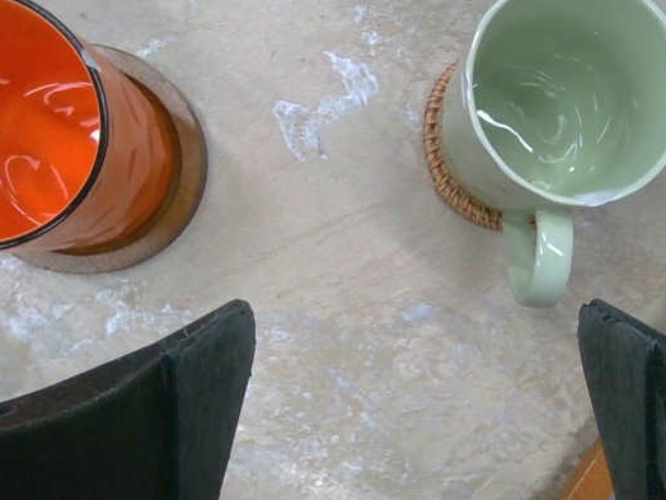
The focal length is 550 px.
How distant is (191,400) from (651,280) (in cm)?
26.4

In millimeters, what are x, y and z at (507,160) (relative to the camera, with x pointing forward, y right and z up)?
(280, 92, 47)

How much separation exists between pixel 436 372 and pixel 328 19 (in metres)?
0.192

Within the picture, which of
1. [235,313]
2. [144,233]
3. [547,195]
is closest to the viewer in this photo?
[235,313]

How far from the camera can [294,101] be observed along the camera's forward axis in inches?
11.42

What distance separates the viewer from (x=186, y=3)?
29.2cm

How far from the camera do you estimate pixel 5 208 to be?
26.7 centimetres

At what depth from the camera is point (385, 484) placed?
28.6 cm

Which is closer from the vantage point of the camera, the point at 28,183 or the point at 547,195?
the point at 547,195

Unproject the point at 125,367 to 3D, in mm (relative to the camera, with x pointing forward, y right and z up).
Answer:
(105, -36, -21)

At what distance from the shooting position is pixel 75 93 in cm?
26.4

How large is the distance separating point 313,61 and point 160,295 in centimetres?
14.1

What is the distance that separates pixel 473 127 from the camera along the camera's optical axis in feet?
0.632

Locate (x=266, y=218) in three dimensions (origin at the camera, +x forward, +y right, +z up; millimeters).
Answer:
(290, -32, 16)

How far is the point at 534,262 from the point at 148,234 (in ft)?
0.596

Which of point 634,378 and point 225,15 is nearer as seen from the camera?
point 634,378

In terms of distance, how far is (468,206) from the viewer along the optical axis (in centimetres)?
28.0

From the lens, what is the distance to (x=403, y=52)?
0.946 feet

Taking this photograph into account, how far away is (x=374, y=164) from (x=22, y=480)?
23.7 centimetres

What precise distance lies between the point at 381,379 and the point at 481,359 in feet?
0.176

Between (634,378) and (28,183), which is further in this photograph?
(28,183)

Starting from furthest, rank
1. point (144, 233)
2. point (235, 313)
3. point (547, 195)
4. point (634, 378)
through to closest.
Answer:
1. point (144, 233)
2. point (547, 195)
3. point (235, 313)
4. point (634, 378)

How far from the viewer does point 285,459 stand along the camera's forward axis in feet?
0.944
